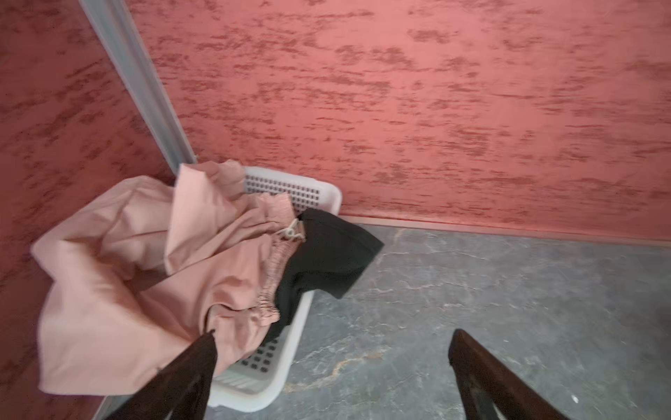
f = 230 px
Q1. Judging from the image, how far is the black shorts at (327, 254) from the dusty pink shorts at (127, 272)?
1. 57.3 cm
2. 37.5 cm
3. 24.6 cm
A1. 3

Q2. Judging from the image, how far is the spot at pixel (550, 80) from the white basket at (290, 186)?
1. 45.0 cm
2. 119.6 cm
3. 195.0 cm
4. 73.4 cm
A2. 1

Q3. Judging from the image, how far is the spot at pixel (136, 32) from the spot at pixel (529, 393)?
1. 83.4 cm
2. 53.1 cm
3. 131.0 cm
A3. 2

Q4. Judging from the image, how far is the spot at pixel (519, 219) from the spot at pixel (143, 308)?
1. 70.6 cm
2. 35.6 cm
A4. 1

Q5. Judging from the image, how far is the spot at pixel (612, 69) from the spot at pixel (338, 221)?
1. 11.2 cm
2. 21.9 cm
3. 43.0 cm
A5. 3

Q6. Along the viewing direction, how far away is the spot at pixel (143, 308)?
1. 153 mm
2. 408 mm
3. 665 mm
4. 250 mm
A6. 4

